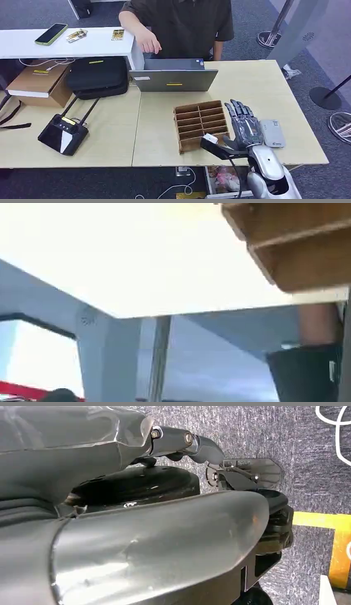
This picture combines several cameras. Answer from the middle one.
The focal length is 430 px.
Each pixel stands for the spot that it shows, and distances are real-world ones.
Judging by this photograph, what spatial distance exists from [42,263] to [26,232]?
3.43 inches

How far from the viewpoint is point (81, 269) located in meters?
0.58

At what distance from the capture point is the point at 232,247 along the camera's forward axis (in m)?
0.48

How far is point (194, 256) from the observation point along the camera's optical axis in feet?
1.67

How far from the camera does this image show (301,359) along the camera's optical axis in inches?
29.81

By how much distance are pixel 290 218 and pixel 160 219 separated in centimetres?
24.1

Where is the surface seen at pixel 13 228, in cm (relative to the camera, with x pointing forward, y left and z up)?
(48.6, 19.1, 8.7)

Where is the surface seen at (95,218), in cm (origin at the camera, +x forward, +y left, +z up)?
(44.7, 8.5, 8.9)

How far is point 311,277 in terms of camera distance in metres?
0.23

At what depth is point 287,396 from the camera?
76.4 centimetres

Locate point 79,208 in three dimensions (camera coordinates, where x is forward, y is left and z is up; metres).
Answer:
(0.430, 0.099, 0.096)

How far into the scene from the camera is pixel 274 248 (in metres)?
0.24

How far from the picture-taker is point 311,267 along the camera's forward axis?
0.23 m

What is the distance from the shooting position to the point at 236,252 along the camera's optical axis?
1.612ft
